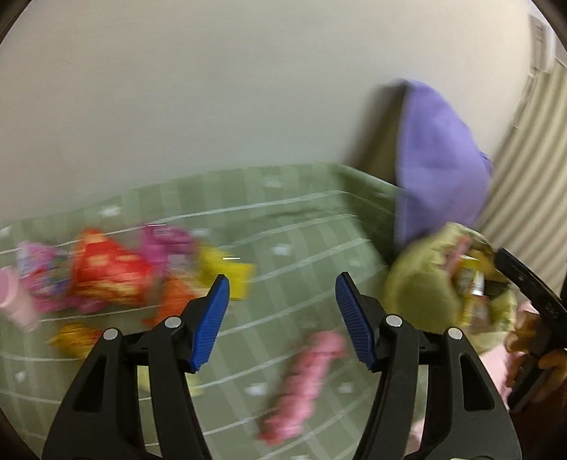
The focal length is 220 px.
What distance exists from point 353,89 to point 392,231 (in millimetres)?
225

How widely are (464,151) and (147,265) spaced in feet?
1.785

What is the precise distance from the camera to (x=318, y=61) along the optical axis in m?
0.192

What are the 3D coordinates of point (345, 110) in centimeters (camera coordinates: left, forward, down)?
(-8.4, 26.1, -16.2)

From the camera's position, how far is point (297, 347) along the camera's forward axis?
0.746ft

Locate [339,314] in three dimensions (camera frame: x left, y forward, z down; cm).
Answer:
(-7.1, 26.1, 10.7)

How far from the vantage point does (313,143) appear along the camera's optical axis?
0.283 m

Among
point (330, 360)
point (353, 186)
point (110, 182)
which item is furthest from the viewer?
point (353, 186)

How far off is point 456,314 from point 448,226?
0.150m

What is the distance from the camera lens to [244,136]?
0.752 ft

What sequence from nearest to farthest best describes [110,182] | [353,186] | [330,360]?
[110,182], [330,360], [353,186]

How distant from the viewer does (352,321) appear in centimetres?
8.6

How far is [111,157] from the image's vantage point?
0.542 feet

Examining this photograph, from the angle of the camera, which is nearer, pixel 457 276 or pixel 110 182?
pixel 110 182

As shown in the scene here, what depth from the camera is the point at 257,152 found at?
0.253 meters

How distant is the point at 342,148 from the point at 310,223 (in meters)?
0.128

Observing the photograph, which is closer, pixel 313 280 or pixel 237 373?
pixel 237 373

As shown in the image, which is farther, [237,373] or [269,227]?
[269,227]

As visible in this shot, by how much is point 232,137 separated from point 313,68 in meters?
0.120

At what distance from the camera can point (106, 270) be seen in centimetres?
15.1

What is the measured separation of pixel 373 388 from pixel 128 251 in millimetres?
323

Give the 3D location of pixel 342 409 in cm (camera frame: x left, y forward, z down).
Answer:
(-6.7, 18.4, 20.3)

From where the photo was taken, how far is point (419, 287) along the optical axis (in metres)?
0.237
